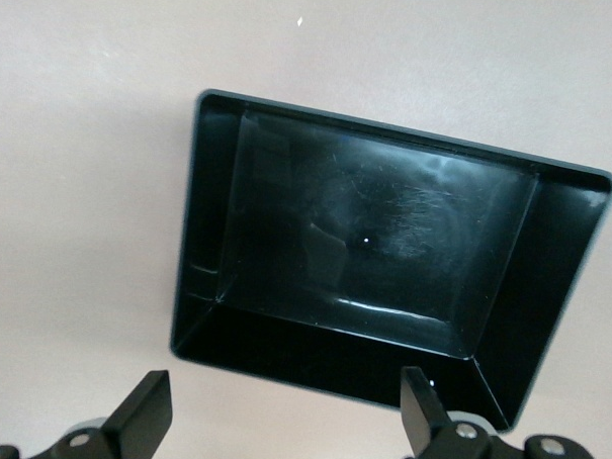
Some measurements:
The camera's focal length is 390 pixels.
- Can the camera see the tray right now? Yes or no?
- Yes.
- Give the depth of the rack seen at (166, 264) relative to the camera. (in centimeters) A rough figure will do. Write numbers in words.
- Not in the image.
